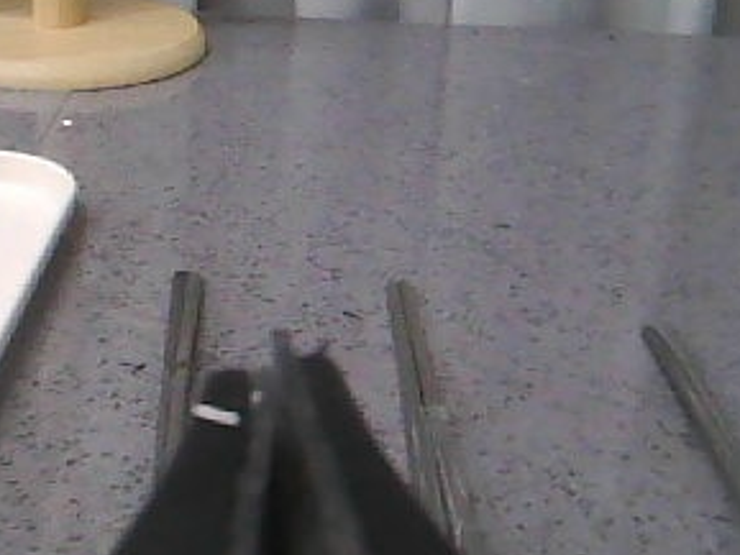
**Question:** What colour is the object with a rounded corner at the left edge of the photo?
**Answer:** White

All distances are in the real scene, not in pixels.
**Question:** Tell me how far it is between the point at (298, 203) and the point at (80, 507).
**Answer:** 19.0 centimetres.

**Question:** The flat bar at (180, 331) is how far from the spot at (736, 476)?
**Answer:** 14.9 centimetres.

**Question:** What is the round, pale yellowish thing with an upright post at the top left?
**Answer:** A wooden stand's base

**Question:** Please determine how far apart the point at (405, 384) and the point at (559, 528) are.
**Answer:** 6.3 centimetres.

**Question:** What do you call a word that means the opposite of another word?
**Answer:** An antonym

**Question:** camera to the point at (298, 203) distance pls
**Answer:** 45.5 centimetres.

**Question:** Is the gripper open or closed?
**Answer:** The gripper looks closed, with its two dark fingers together.

